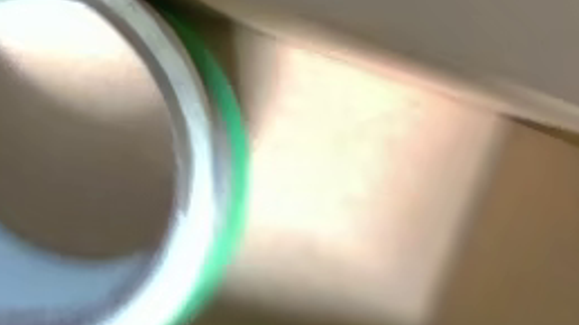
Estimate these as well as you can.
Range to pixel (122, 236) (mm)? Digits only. 217
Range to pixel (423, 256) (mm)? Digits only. 227
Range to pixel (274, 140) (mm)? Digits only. 217
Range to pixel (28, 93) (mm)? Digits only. 208
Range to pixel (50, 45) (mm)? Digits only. 206
